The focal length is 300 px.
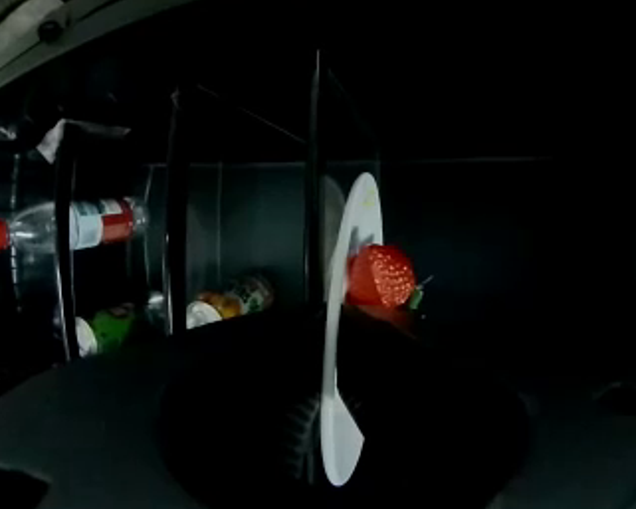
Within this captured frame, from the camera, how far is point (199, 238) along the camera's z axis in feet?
1.402

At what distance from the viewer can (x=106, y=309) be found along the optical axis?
16.50 inches

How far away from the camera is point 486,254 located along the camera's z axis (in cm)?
32.6

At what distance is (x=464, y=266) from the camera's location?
335 mm

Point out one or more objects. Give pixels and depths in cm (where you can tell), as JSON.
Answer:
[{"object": "bottle", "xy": [90, 226], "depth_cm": 34.6}, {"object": "plate", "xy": [361, 218]}, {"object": "dark fridge shelves", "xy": [191, 252]}]

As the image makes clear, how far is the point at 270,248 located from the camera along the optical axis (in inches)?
16.09

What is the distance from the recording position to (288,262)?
40.8cm

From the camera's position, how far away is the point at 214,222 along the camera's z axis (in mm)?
420

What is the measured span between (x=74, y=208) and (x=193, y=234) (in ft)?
0.547

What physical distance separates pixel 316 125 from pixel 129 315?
0.456 metres

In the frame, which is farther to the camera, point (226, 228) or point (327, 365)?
point (226, 228)

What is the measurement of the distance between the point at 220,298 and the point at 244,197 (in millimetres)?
140

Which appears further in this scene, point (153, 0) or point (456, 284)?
point (456, 284)

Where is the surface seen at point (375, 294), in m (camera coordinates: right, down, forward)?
(0.025, 0.018, 0.132)

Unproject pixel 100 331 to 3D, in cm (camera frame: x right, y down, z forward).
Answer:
(-29.8, 12.3, 38.2)

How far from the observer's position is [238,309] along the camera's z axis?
0.358 metres

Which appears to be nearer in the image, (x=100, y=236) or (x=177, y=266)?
(x=177, y=266)

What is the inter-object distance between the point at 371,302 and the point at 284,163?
29.4cm
